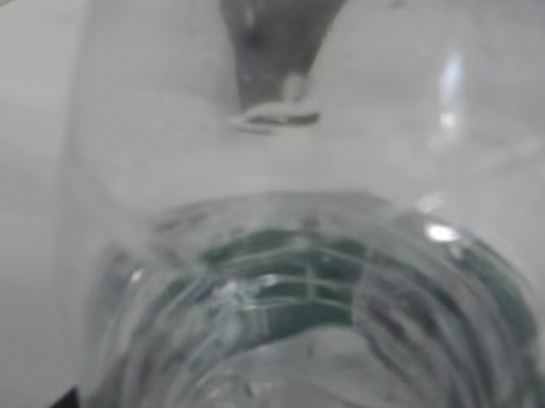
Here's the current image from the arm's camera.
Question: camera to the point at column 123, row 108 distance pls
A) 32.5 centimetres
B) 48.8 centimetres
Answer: A

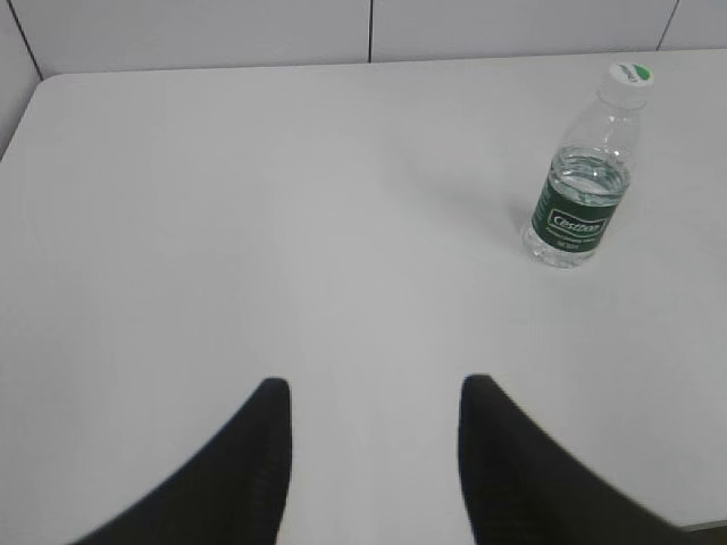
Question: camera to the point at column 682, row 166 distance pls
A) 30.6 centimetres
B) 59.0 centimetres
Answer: B

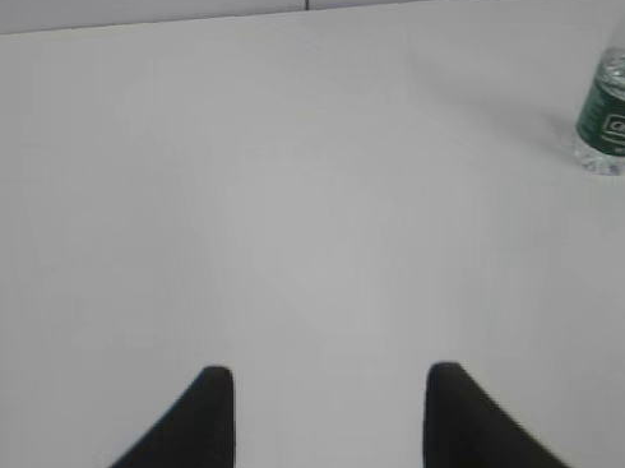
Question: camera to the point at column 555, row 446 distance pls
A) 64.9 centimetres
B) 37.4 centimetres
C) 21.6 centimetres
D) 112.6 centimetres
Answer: B

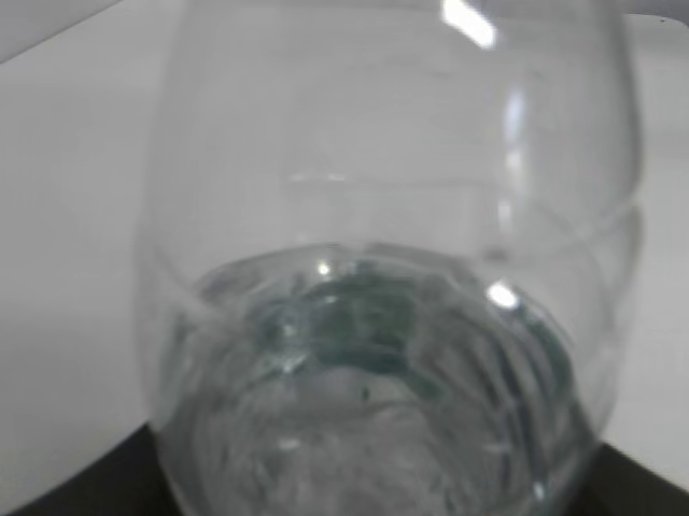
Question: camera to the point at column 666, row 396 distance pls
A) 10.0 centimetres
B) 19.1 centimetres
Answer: B

